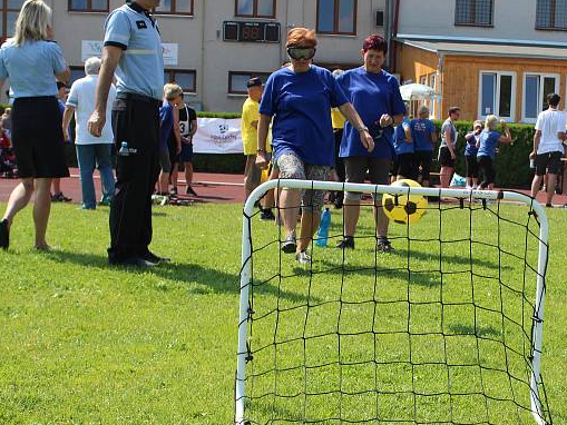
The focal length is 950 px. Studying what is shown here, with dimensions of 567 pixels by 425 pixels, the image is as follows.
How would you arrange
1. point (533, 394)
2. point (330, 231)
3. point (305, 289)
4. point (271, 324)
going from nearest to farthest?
point (533, 394) < point (271, 324) < point (305, 289) < point (330, 231)

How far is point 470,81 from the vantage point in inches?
1211

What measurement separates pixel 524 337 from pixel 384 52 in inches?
164

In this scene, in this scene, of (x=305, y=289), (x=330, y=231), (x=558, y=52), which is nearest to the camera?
(x=305, y=289)

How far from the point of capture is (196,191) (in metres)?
19.4

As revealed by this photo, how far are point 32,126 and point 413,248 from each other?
3945mm

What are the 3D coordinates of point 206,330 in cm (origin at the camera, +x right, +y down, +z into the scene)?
(-45, 70, 561)

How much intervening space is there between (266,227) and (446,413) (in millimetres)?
6845

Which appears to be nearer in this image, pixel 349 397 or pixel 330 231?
pixel 349 397

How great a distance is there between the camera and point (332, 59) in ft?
118

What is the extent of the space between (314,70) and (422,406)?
4115 millimetres

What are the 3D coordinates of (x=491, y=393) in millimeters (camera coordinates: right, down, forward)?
(993, 863, 4494)

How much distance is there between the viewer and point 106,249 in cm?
865

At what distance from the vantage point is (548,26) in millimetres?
36685

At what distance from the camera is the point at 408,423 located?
403 centimetres

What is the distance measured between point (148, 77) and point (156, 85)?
0.10 m

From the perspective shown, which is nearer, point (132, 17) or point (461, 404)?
point (461, 404)

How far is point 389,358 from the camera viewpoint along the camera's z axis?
5.05 meters

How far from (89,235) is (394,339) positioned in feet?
16.5

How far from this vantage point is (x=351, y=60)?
3632cm

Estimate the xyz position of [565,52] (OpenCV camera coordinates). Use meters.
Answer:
(9.62, -5.46, 32.30)

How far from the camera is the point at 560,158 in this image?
1680 centimetres

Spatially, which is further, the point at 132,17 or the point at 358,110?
the point at 358,110
